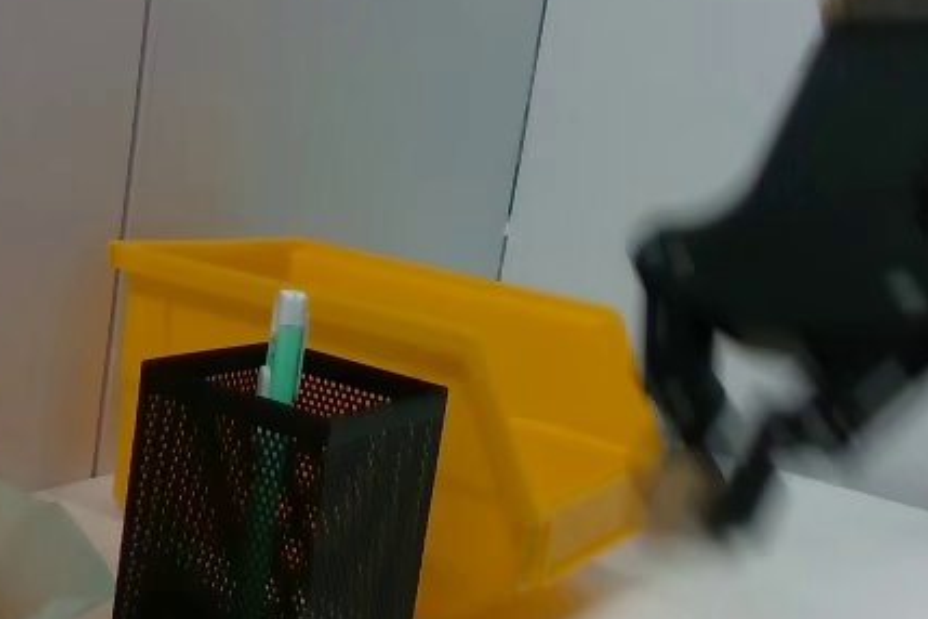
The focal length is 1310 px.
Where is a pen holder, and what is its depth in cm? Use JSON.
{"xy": [275, 518], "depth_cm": 38.4}
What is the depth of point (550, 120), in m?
0.937
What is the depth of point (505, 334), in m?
0.612
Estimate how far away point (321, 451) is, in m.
0.373
